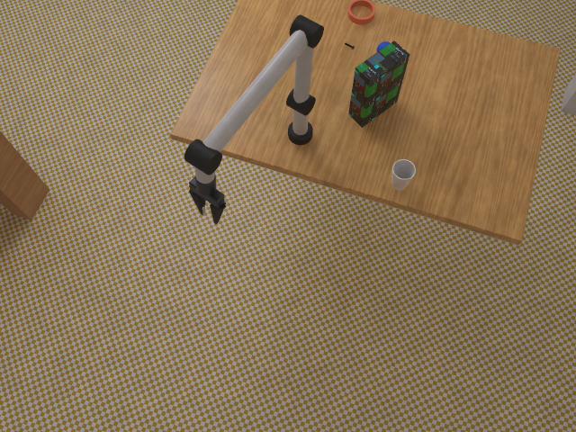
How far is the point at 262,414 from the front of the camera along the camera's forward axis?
2.315 meters

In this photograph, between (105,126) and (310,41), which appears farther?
(105,126)

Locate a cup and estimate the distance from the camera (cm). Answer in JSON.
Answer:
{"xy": [402, 171], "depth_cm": 166.9}

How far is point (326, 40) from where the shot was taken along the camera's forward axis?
1913 mm

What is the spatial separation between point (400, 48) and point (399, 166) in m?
0.329

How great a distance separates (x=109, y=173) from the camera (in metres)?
2.774

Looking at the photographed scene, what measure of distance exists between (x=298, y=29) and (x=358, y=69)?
0.286 m

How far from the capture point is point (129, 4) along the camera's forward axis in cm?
321.4

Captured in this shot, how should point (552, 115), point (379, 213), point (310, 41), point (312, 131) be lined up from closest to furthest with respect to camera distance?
point (310, 41), point (312, 131), point (379, 213), point (552, 115)

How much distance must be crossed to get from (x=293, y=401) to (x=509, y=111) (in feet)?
4.503

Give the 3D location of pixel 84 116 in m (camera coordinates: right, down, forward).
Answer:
(-1.024, -0.500, 2.910)

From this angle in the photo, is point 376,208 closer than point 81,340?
No

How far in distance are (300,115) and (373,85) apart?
0.719 ft

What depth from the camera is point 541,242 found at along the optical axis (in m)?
2.605

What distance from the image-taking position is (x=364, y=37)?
1.916 meters

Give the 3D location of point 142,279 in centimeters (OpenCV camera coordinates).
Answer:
(-64.1, 28.0, 255.3)

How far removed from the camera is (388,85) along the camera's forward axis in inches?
65.37

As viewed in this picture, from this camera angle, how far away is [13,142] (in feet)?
9.352
